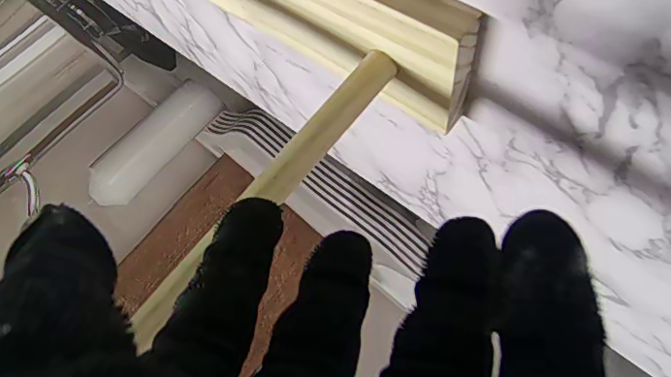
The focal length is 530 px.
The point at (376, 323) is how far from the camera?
18.6 in.
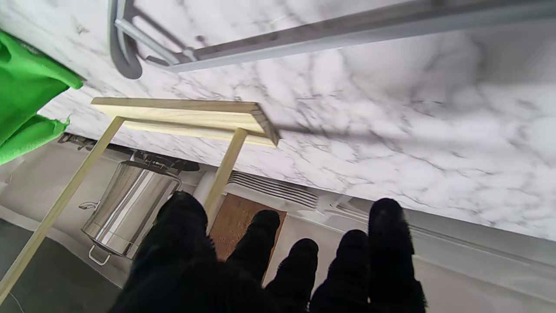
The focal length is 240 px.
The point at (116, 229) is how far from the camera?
25.6 in.
